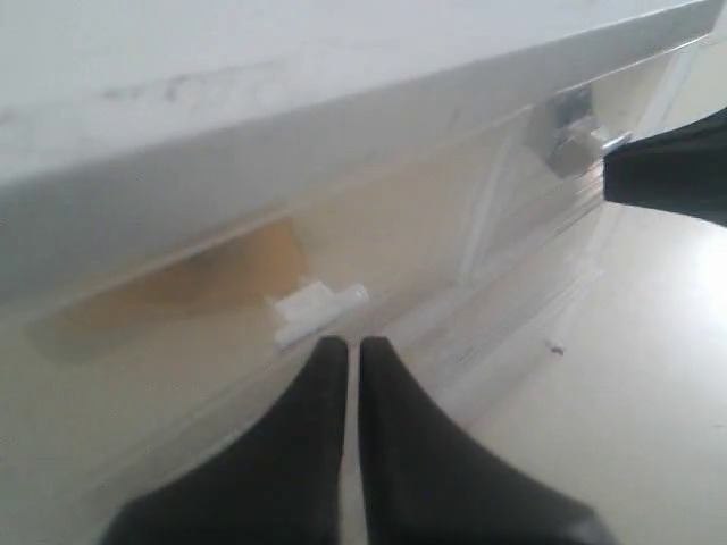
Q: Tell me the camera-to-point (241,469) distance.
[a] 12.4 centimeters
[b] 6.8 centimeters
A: [b]
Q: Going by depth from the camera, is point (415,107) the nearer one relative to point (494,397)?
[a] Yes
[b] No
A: [a]
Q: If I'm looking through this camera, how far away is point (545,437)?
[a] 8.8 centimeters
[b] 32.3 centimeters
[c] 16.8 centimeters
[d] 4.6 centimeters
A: [b]
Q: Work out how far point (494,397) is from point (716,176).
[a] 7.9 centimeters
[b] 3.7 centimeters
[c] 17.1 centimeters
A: [c]
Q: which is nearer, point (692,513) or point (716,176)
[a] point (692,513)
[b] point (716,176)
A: [b]
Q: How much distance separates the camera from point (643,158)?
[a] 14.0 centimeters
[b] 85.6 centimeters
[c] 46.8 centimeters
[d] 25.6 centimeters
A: [d]
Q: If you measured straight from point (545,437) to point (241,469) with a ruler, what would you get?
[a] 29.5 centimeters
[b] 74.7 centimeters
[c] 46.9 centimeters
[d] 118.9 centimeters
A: [a]
